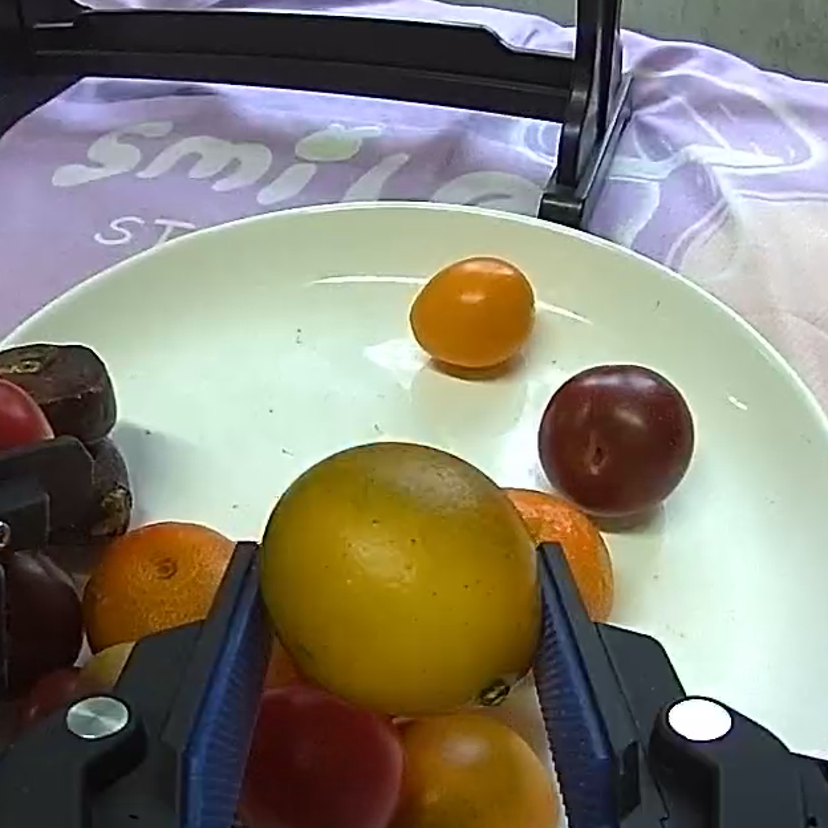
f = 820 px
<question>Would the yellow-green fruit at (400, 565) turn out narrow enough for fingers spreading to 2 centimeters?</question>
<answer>no</answer>
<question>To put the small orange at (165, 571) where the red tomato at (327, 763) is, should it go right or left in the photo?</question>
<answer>right</answer>
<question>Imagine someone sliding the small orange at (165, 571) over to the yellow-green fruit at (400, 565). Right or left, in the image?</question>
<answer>right</answer>
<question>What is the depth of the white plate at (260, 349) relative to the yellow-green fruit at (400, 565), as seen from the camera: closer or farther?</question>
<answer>farther</answer>
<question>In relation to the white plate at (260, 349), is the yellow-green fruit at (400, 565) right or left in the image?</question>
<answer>right</answer>
